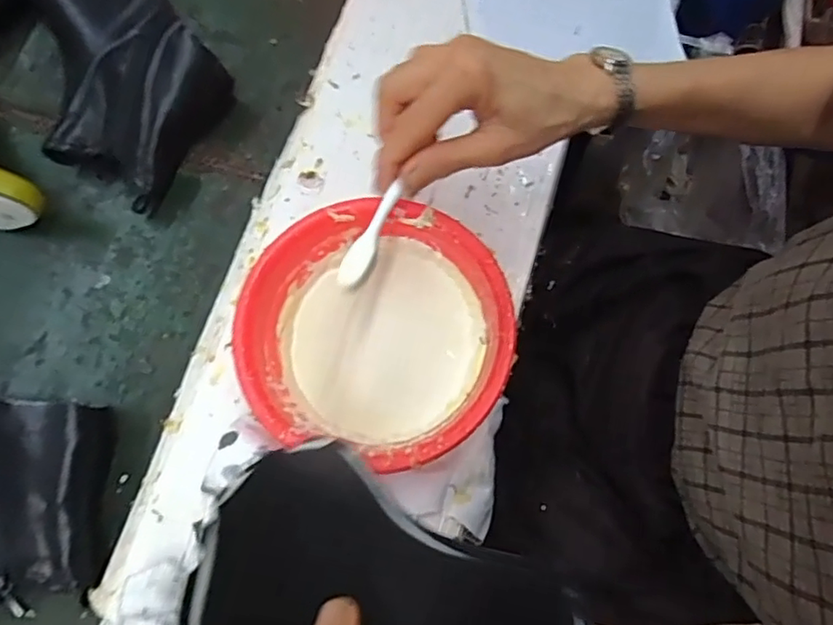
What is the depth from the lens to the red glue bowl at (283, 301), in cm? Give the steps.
Edge pixels: (230, 335), (516, 335)
Real size parallel to the image plane ≈ 21.6 cm
Size in pixels = 516 - 230 = 286 px
Focal length ≈ 580 px
Distance = focal length × real size / size in pixels = 580 × 21.6 / 286 = 43.8 cm
